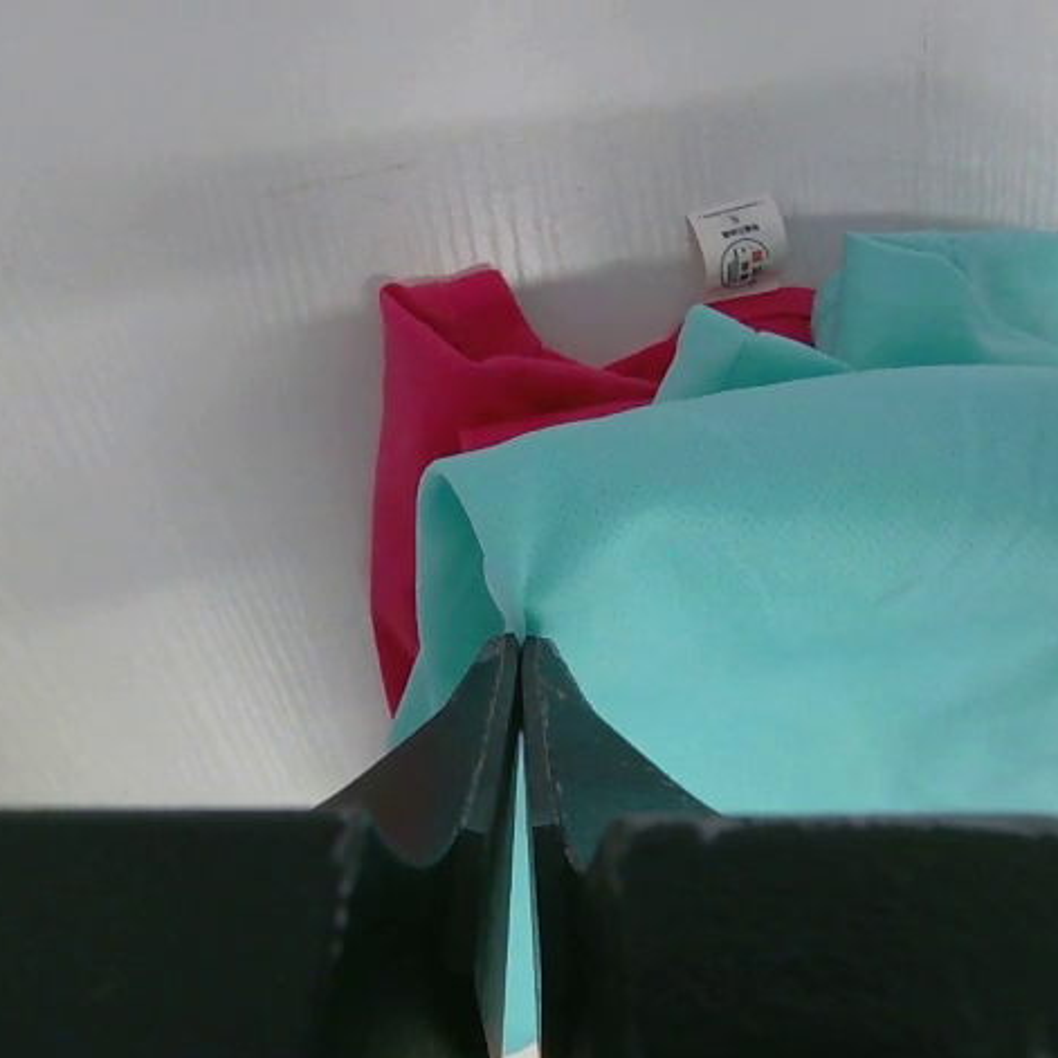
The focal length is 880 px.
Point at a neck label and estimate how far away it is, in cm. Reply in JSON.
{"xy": [742, 239], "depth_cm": 24.9}
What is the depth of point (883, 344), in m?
0.210
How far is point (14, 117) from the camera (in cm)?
21.4
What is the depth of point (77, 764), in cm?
28.1
